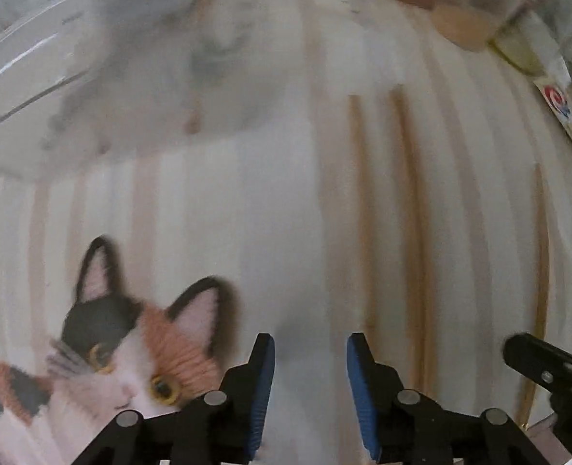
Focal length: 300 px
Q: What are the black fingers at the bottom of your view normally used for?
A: Gripping and picking things up
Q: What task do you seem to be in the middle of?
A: I seem to be reaching to pick up thin wooden sticks from the striped surface.
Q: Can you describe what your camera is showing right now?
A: Several thin wooden sticks lie on a pale striped surface with a printed calico cat, with black gripper fingers at the bottom and a whitish object at the upper left.
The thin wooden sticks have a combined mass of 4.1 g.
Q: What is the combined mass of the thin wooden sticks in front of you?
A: 4.1 g
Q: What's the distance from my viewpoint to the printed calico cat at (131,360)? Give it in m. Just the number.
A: 0.123
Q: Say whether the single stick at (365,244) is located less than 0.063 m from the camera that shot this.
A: Nope
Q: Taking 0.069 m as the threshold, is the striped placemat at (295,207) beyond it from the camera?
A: Yep
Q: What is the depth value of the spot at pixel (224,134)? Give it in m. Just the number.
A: 0.148
